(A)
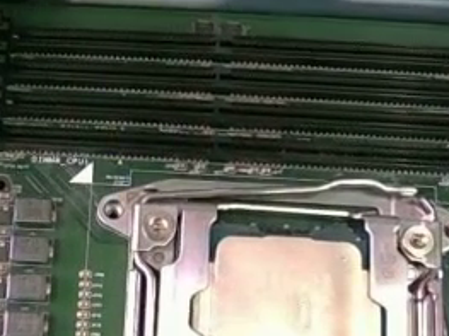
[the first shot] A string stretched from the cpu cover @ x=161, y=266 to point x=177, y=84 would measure 5 cm.
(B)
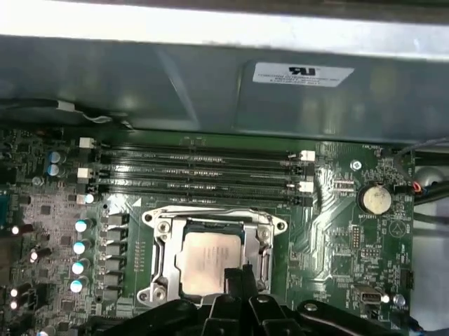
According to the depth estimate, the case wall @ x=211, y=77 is 10 cm from the camera.
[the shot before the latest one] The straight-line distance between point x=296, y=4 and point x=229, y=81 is 3 cm.
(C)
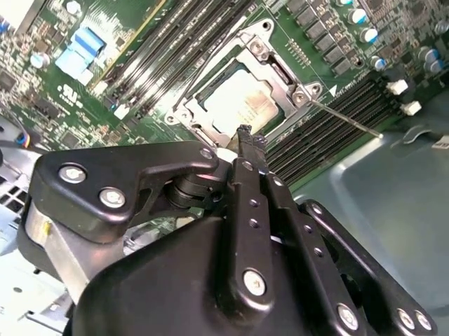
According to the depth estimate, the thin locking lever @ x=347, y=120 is 21 cm from the camera.
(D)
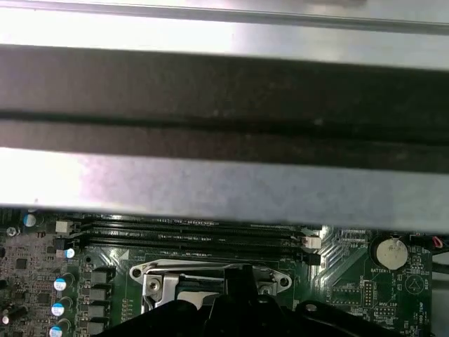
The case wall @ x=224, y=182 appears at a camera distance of 3 cm.
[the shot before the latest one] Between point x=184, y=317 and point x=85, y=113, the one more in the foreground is point x=184, y=317.
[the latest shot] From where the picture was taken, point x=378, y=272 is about 18 cm away.
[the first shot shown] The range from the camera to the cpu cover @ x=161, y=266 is 18 cm.
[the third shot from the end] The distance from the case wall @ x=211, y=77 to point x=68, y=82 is 6 cm.
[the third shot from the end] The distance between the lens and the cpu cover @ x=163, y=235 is 19 cm.
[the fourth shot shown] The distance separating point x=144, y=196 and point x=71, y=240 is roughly 16 cm.
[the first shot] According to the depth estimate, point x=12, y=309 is 17 cm from the camera.
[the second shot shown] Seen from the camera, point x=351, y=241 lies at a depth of 20 cm.
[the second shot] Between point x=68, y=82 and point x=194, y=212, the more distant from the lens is point x=194, y=212.
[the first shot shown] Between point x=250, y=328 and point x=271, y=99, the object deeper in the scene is point x=271, y=99.
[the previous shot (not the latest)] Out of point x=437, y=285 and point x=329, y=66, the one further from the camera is point x=329, y=66.
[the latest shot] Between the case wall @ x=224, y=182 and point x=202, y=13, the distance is 22 cm.
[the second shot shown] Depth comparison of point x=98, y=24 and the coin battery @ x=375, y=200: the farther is the coin battery @ x=375, y=200.
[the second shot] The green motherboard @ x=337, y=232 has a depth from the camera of 20 cm.
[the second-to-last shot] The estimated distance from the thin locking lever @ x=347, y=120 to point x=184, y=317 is 19 cm.
